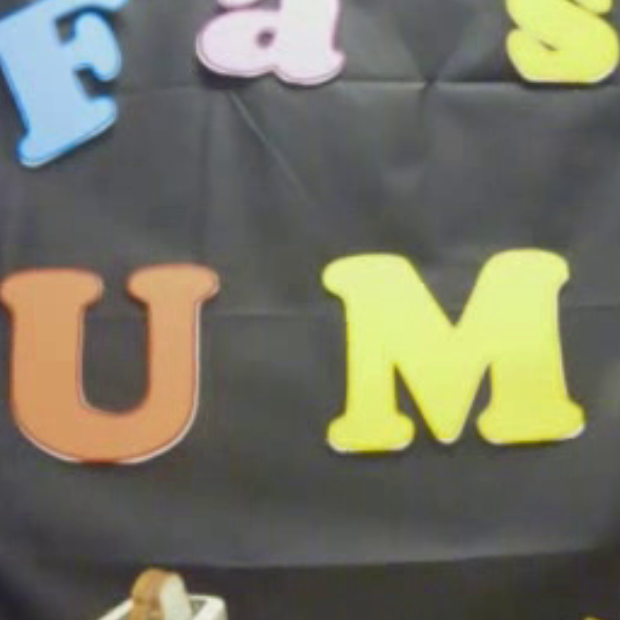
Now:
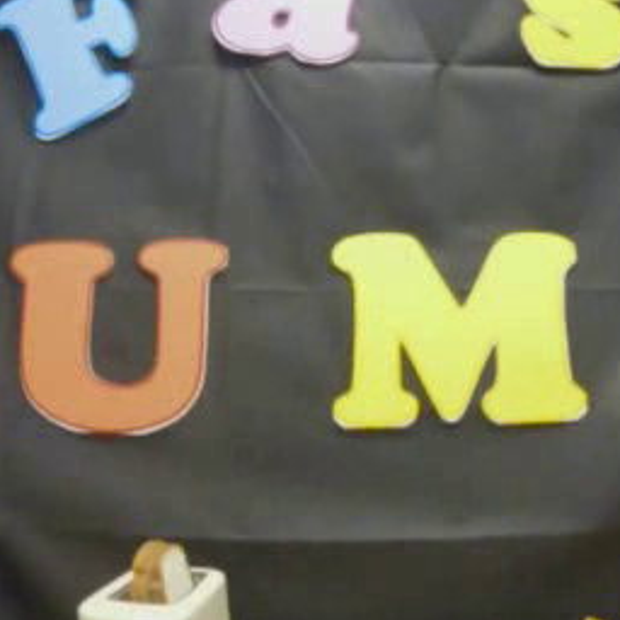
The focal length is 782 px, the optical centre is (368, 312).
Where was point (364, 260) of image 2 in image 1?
[355, 281]
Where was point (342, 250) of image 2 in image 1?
[333, 272]
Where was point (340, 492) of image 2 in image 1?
[338, 516]
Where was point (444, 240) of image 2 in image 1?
[435, 260]
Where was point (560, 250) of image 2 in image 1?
[552, 267]
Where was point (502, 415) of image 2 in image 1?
[499, 434]
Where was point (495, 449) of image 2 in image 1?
[492, 469]
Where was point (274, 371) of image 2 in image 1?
[268, 396]
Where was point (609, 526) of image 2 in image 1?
[609, 543]
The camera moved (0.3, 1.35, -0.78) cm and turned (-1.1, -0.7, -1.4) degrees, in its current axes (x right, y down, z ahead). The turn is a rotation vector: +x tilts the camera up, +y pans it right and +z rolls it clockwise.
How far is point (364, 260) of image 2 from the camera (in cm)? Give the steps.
Same point in image 1: (355, 281)
Lens distortion: too large to triangulate
Estimated depth: about 109.1 cm
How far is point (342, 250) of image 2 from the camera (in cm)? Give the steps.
Same point in image 1: (333, 272)
Lens distortion: too large to triangulate
Estimated depth: about 109.3 cm
